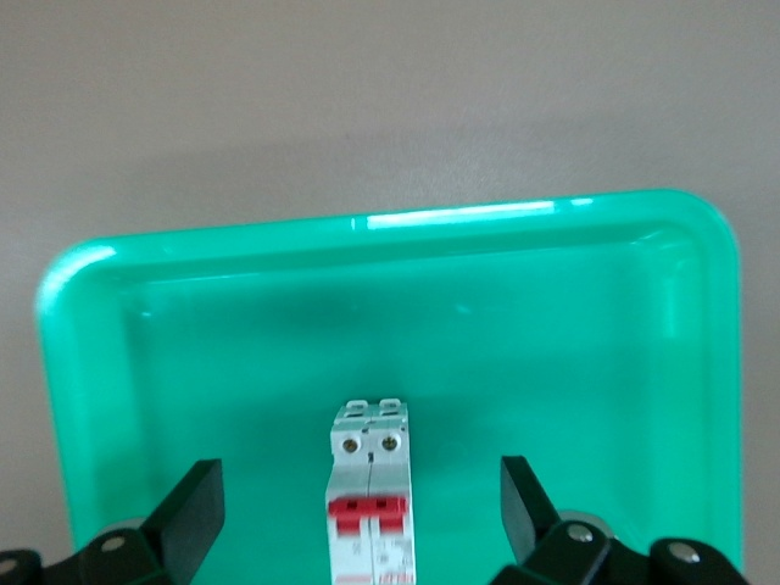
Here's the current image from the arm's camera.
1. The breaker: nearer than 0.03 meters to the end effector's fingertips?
nope
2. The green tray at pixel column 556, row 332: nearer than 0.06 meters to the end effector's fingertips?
nope
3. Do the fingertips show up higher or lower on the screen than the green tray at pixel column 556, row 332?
lower
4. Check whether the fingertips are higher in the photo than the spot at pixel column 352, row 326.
nope
